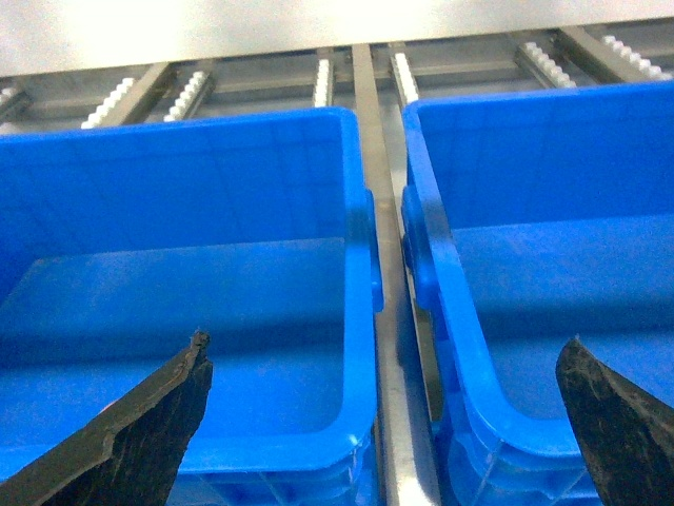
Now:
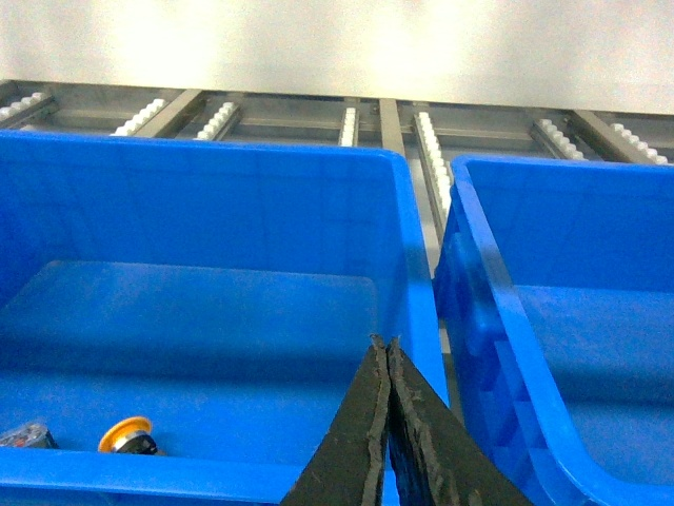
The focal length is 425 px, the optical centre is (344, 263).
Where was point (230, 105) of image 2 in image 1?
[200, 75]
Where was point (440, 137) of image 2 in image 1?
[418, 78]
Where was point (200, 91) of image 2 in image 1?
[167, 63]
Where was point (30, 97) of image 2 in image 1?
[1, 94]
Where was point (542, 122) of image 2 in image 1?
[527, 46]
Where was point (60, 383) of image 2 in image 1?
[58, 374]
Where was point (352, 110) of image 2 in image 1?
[325, 61]
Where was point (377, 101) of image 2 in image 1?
[350, 48]
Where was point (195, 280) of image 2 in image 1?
[174, 262]
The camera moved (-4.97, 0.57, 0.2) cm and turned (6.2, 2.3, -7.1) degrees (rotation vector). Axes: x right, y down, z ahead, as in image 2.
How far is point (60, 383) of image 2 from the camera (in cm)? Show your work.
Match in image 1: (58, 374)
Lens distortion: small
With the camera's turn undone = (58, 374) rotated by (-6.2, -2.3, 7.1) degrees = (8, 389)
Shift in x = 8 - 60 = -52 px
Pixels from centre = 8 - 344 = -336 px
Depth = (focal length × move right - pixels from centre × move ahead) / shift = (425 × (-4.97) - (-336) × 0.2) / (-52) = (-2112.25 - (-67.2)) / (-52) = -2045.05 / (-52) = 39.3 cm
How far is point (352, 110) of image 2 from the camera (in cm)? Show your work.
Match in image 1: (325, 61)
Lens distortion: small
With the camera's turn undone = (325, 61) rotated by (-6.2, -2.3, 7.1) degrees = (330, 113)
Shift in x = 330 - 352 = -22 px
Pixels from centre = 330 - 344 = -14 px
Depth = (focal length × move right - pixels from centre × move ahead) / shift = (425 × (-4.97) - (-14) × 0.2) / (-22) = (-2112.25 - (-2.8)) / (-22) = -2109.45 / (-22) = 95.9 cm
